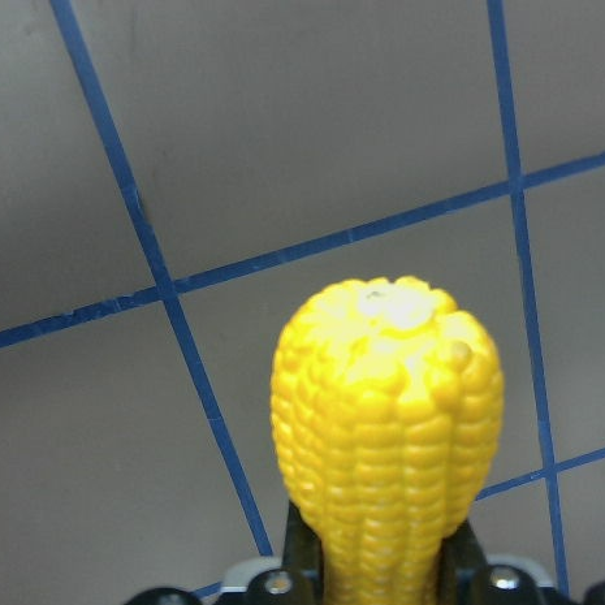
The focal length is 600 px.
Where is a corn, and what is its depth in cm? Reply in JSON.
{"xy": [389, 377], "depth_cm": 10.7}
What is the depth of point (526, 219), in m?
0.409
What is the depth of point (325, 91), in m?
0.353
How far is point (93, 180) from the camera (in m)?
0.344
